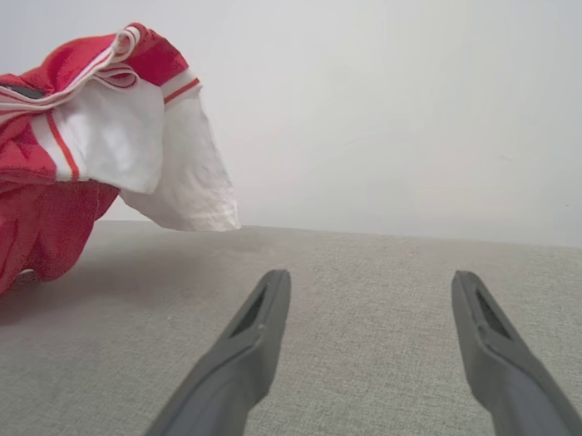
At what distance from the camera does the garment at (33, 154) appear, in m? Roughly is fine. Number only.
0.29
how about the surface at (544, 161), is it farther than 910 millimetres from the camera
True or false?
False
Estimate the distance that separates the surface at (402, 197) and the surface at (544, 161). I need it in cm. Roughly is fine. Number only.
20
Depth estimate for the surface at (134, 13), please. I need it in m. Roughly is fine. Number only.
0.65
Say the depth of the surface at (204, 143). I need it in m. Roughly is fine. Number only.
0.36
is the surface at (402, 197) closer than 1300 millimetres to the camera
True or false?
True
